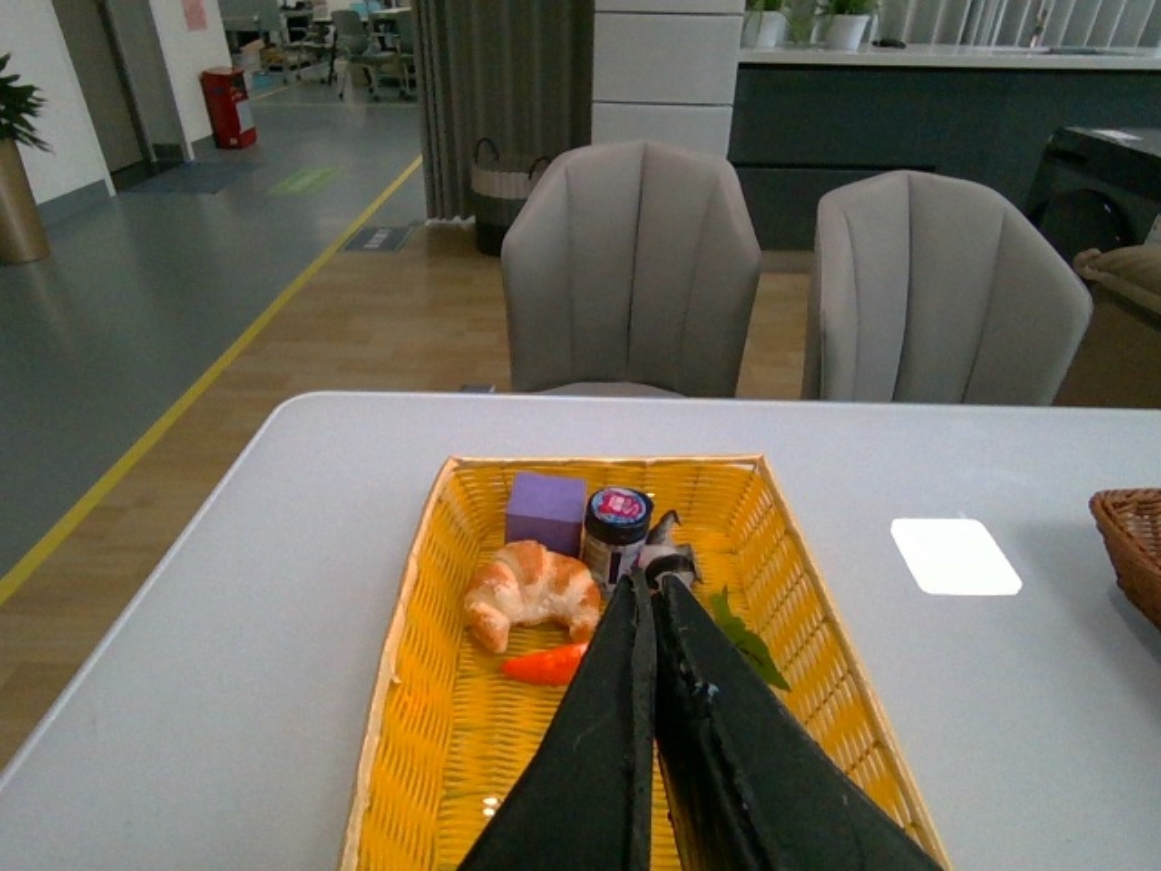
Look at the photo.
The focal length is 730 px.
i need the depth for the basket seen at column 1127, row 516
590 millimeters
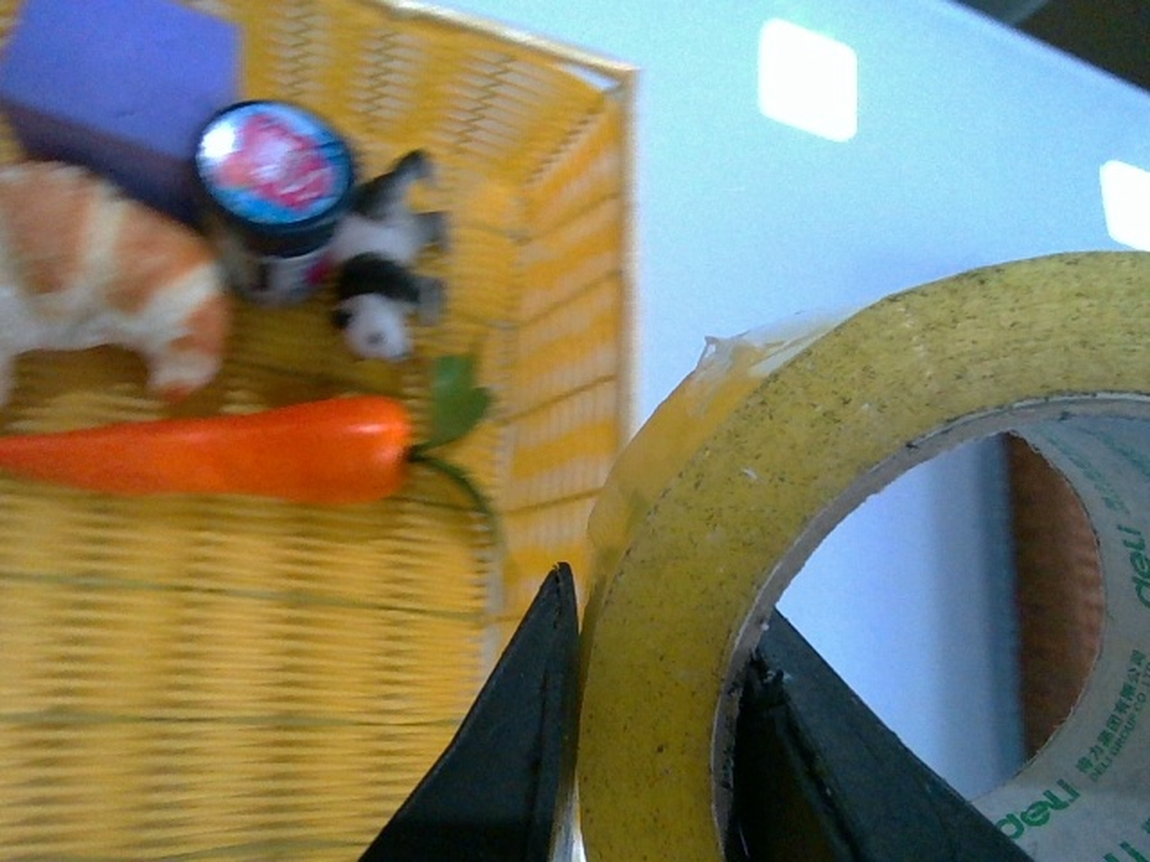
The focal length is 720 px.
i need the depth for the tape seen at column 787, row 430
74 millimeters
